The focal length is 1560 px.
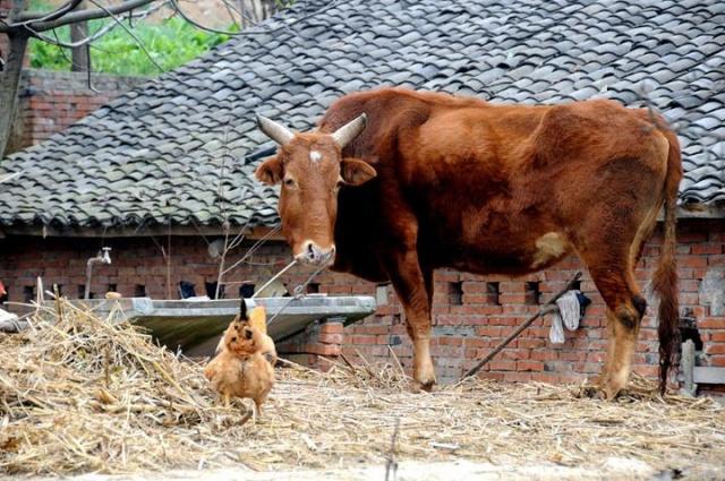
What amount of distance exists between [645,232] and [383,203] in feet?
5.17

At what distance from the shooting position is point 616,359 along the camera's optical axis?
8820 mm

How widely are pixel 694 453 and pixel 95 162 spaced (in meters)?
10.7

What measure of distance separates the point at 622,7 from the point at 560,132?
736 cm

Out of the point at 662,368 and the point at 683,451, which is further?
the point at 662,368

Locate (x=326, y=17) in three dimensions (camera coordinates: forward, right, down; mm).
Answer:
(18609, -426, -2666)

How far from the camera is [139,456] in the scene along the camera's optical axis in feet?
21.5

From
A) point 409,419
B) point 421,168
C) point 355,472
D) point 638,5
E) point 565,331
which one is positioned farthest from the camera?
point 638,5

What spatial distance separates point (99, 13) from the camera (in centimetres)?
1402

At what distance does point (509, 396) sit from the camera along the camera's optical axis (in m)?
9.01

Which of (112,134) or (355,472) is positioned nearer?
(355,472)

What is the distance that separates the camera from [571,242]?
899cm

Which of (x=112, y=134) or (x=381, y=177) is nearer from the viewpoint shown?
(x=381, y=177)

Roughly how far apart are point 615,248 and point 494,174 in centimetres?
86

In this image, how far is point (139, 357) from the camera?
771cm

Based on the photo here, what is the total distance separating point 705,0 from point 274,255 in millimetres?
4919

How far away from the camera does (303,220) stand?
9039 millimetres

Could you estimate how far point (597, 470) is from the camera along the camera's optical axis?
22.6ft

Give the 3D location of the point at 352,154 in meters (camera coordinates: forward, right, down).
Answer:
(9.59, -0.06, -0.53)

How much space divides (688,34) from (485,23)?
287cm

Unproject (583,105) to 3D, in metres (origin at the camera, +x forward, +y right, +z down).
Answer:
(9.12, 1.30, -0.79)

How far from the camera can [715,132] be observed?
1252 cm

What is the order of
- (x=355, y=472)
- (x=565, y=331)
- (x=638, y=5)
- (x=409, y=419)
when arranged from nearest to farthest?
(x=355, y=472) < (x=409, y=419) < (x=565, y=331) < (x=638, y=5)
